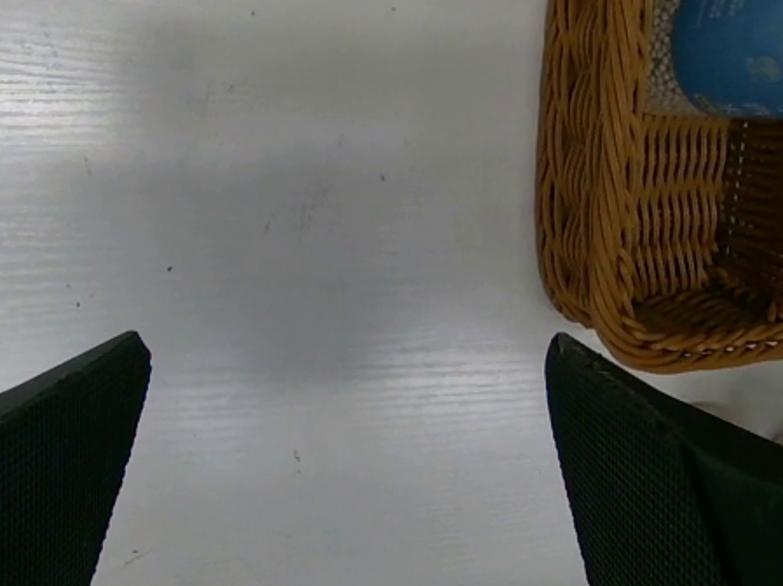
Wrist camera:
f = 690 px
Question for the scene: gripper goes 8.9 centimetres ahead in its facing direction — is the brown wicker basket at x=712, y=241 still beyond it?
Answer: Yep.
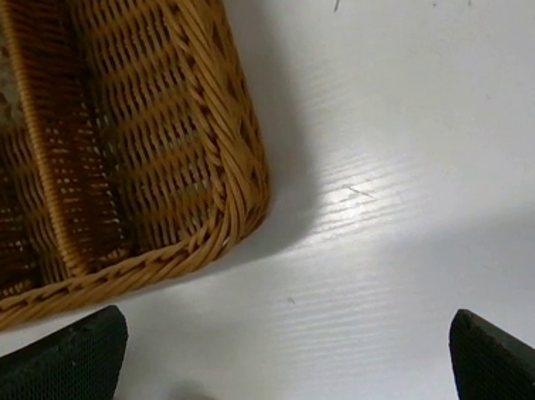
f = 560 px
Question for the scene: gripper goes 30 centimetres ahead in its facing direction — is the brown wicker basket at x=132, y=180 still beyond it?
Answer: Nope.
